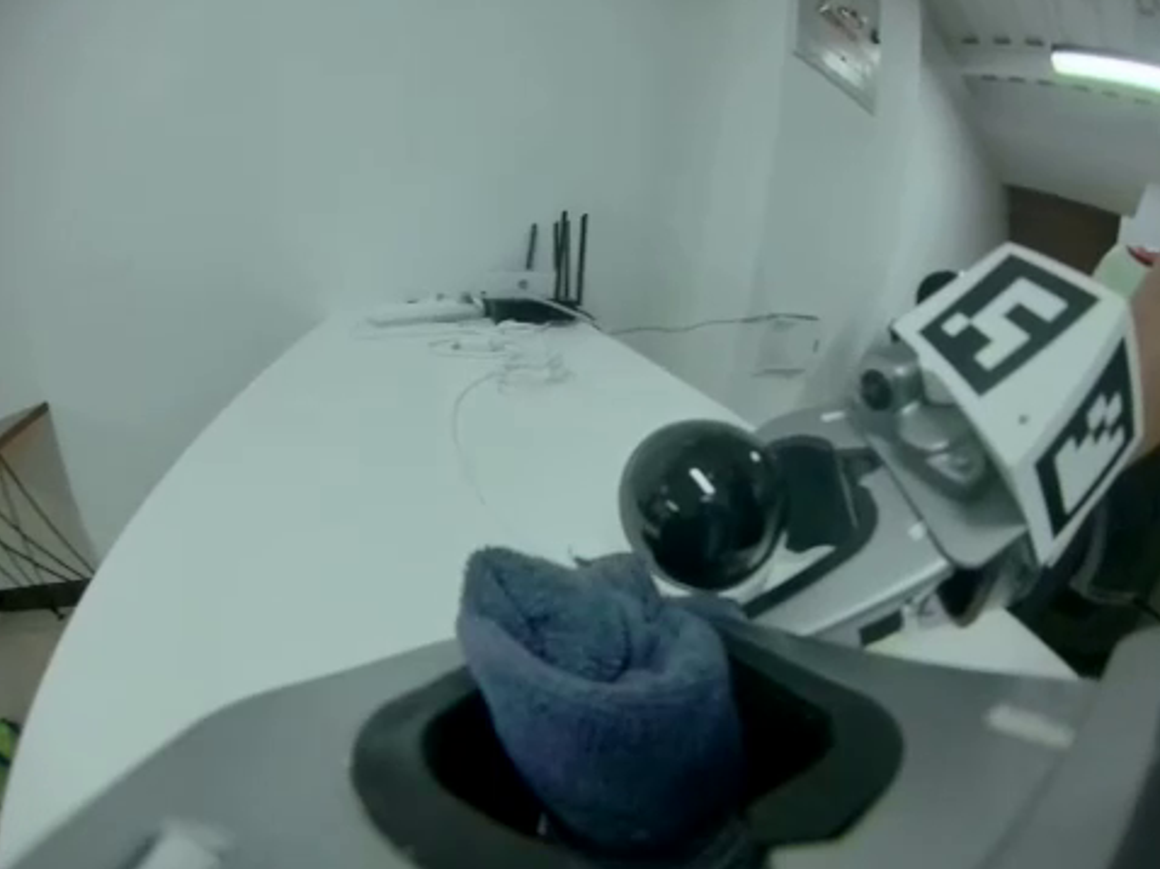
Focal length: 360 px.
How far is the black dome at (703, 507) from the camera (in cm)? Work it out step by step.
Physical size ≈ 5.2 cm
Opposite edges: (620, 507), (782, 507)
Apparent size = 782 - 620 = 162 px
Depth = focal length * physical size / apparent size = 360 * 5.2 / 162 = 11.6 cm
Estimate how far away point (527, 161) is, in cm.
74.1
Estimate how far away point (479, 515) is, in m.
0.24
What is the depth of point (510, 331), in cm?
63.7
